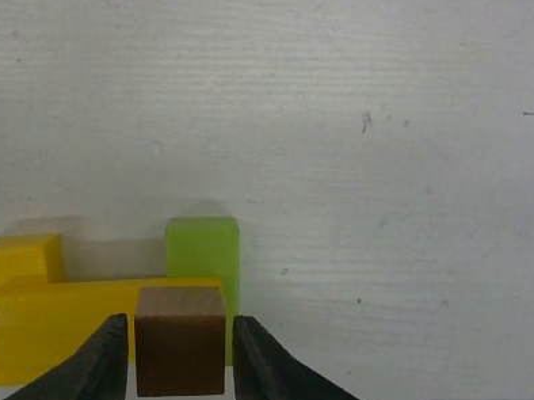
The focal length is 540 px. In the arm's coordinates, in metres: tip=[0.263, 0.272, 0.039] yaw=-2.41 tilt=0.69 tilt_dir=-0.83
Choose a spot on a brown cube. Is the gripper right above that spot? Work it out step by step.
Brown cube: at (180, 353)
Where the gripper would land: (183, 319)
Offset right in the image ≈ -0.001 m
Offset up in the image ≈ -0.007 m
Image right, in the arm's axes = (cos(yaw), sin(yaw)) = (cos(-2.41), sin(-2.41)) = (-0.744, -0.668)
Image up, in the arm's axes = (-sin(yaw), cos(yaw)) = (0.668, -0.744)
Move = offset right * image right + offset up * image up = -0.001 * (-0.744, -0.668) + (-0.007) * (0.668, -0.744) = (-0.004, 0.006) m
New position = tip + move = (0.263, 0.272) + (-0.004, 0.006) = (0.259, 0.278) m
Length of the move = sqrt((-0.004)^2 + 0.006^2) = 0.007 m
Lined up (within 0.02 m)? 0.007 < 0.02, so yes
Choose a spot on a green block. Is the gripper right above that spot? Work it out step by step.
Green block: at (202, 247)
Where the gripper would land: (183, 319)
Offset right in the image ≈ 0.006 m
Offset up in the image ≈ 0.015 m
Image right, in the arm's axes = (cos(yaw), sin(yaw)) = (cos(-2.41), sin(-2.41)) = (-0.744, -0.668)
Image up, in the arm's axes = (-sin(yaw), cos(yaw)) = (0.668, -0.744)
Move = offset right * image right + offset up * image up = 0.006 * (-0.744, -0.668) + 0.015 * (0.668, -0.744) = (0.006, -0.015) m
New position = tip + move = (0.263, 0.272) + (0.006, -0.015) = (0.269, 0.257) m
Length of the move = sqrt(0.006^2 + (-0.015)^2) = 0.016 m
Lined up (within 0.02 m)? 0.016 < 0.02, so yes
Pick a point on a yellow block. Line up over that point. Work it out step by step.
Yellow block: at (49, 308)
Where the gripper would land: (183, 319)
Offset right in the image ≈ -0.044 m
Offset up in the image ≈ -0.004 m
Image right, in the arm's axes = (cos(yaw), sin(yaw)) = (cos(-2.41), sin(-2.41)) = (-0.744, -0.668)
Image up, in the arm's axes = (-sin(yaw), cos(yaw)) = (0.668, -0.744)
Move = offset right * image right + offset up * image up = -0.044 * (-0.744, -0.668) + (-0.004) * (0.668, -0.744) = (0.030, 0.032) m
New position = tip + move = (0.263, 0.272) + (0.030, 0.032) = (0.293, 0.304) m
Length of the move = sqrt(0.030^2 + 0.032^2) = 0.044 m
Lined up already (within 0.02 m)? 0.044 >= 0.02, so no
